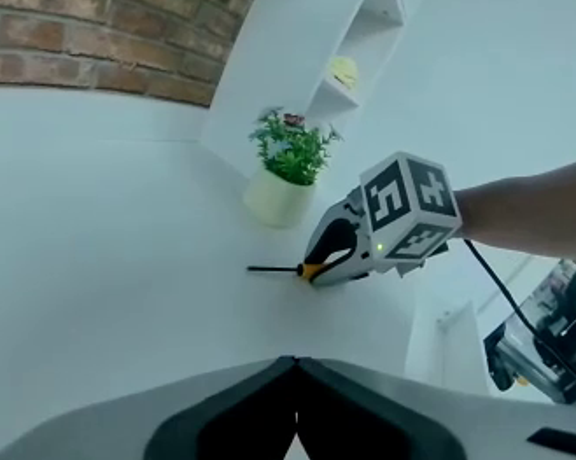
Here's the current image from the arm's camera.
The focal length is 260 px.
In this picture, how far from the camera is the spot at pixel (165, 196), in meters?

About 0.360 m.

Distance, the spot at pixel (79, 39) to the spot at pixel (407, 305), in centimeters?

About 72.5 cm.

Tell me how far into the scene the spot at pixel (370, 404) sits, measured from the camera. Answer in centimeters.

About 6.8 cm.

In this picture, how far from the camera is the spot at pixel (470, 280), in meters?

About 0.878 m.

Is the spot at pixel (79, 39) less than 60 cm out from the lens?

Yes.

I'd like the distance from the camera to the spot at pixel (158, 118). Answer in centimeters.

About 48.1 cm.

